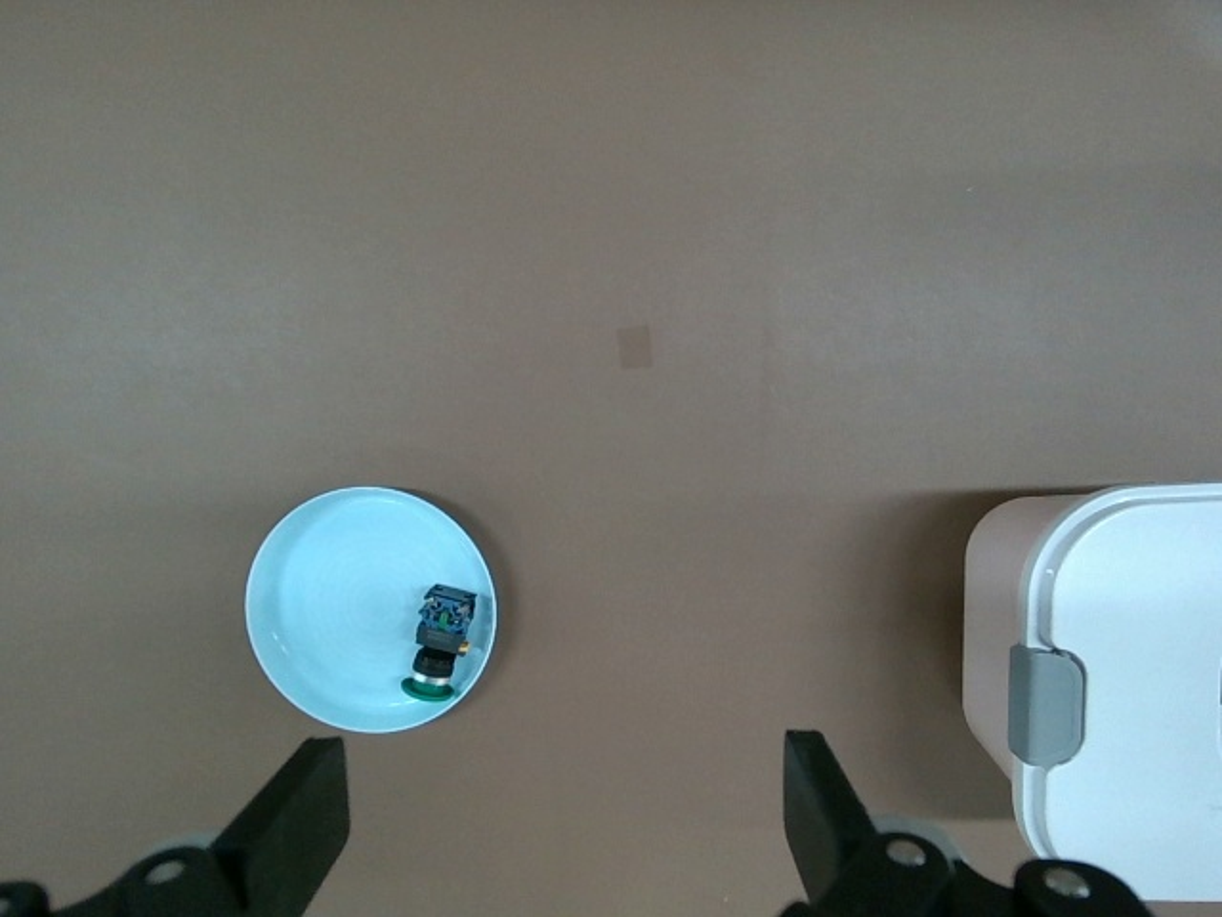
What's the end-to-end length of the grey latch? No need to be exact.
Approximately 7 cm.
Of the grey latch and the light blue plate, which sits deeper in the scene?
The light blue plate.
